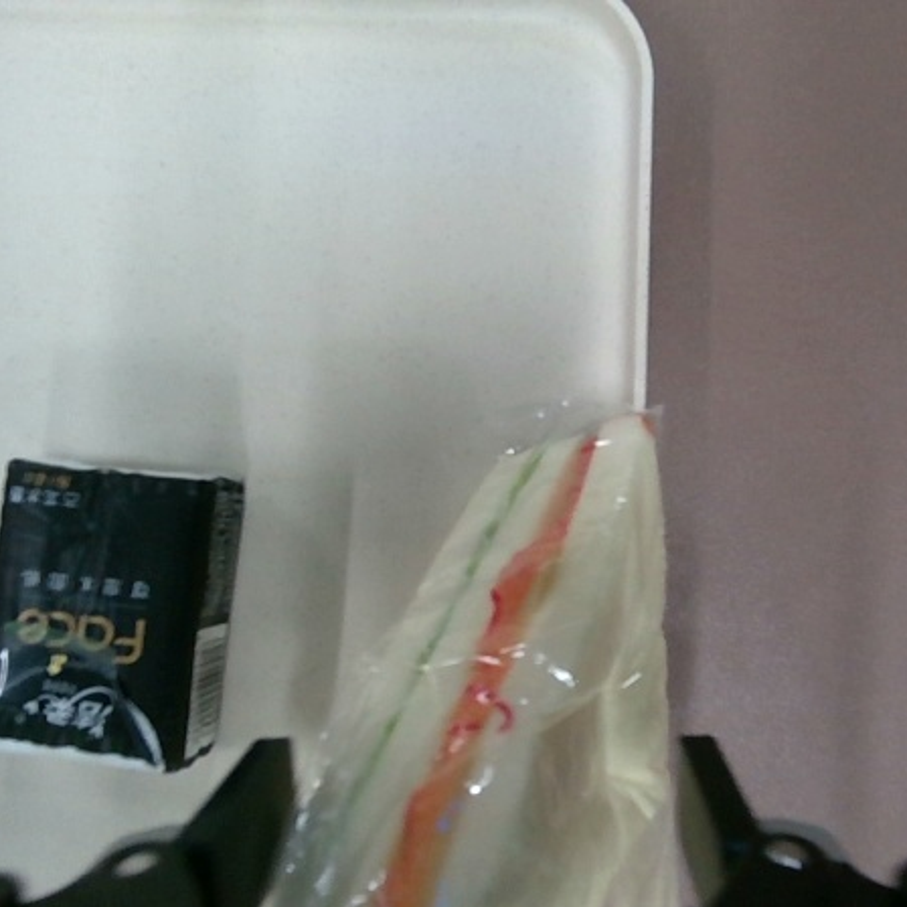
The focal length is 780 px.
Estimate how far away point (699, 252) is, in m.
0.226
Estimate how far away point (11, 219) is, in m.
0.226
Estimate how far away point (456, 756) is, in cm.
14.5
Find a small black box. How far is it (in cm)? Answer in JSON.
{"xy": [106, 616], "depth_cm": 19.1}
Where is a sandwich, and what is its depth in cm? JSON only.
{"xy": [492, 687], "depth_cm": 15.3}
